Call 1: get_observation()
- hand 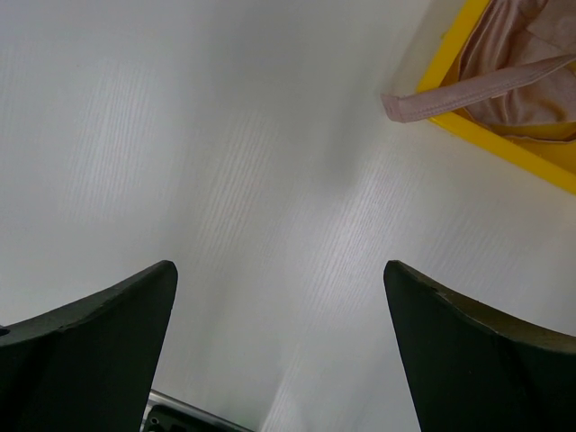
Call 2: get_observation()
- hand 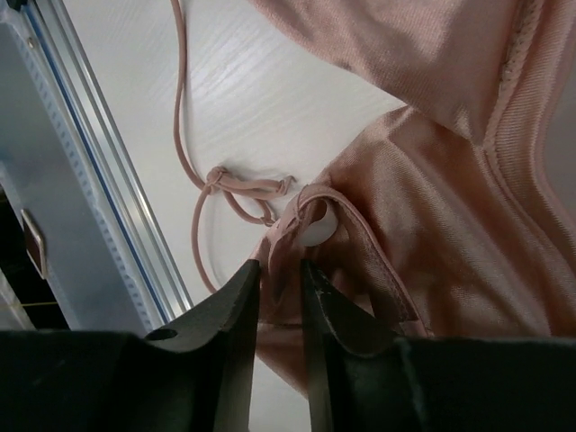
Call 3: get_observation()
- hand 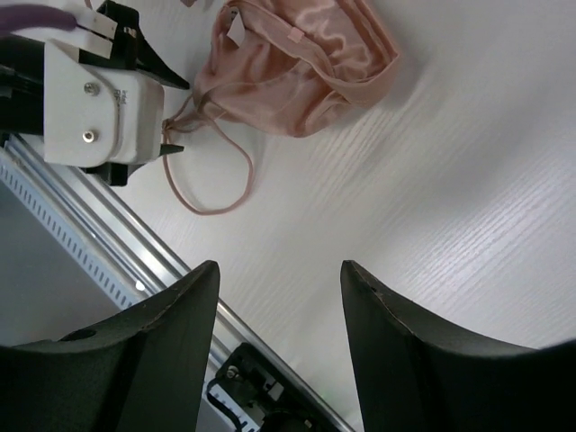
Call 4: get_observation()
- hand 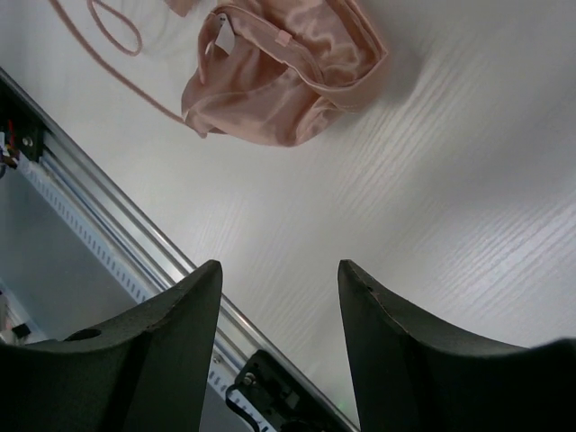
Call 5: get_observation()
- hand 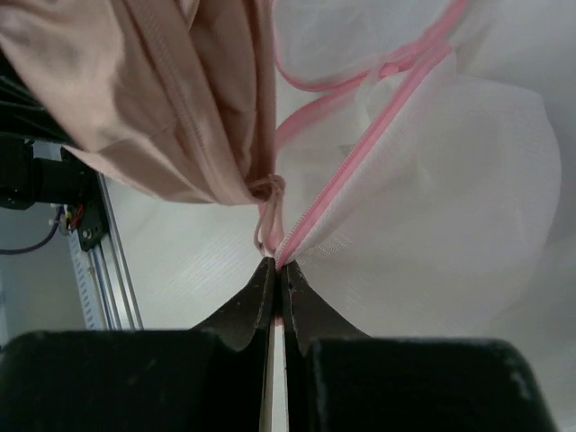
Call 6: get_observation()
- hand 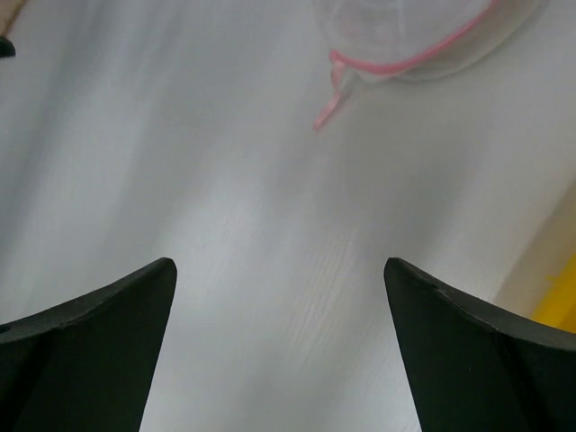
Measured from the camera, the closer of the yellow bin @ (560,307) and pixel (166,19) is the yellow bin @ (560,307).
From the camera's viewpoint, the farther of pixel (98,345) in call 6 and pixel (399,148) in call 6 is pixel (399,148) in call 6.
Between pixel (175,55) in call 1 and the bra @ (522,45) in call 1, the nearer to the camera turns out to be the bra @ (522,45) in call 1.
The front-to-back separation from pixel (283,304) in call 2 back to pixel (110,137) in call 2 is 16.4 centimeters.
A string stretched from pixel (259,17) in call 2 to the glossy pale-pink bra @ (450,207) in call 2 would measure 11.7 centimeters.
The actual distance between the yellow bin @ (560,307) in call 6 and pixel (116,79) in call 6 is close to 50.5 centimeters.
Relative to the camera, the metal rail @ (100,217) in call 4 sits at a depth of 45.8 centimeters.
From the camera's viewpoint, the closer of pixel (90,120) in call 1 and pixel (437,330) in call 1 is pixel (437,330) in call 1.
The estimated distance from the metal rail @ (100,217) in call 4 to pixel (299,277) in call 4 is 30.0 centimeters.
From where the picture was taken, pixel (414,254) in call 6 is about 30.6 centimeters away.
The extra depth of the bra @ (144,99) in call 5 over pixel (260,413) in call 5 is 8.0 centimeters.
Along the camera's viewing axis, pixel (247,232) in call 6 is 36.4 centimeters out.
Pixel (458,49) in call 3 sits 21.8 centimeters from the camera.
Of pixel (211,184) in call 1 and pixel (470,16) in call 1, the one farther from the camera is pixel (211,184) in call 1.
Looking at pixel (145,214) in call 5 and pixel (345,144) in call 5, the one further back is pixel (145,214) in call 5.
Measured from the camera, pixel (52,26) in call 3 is 14.5 centimeters away.
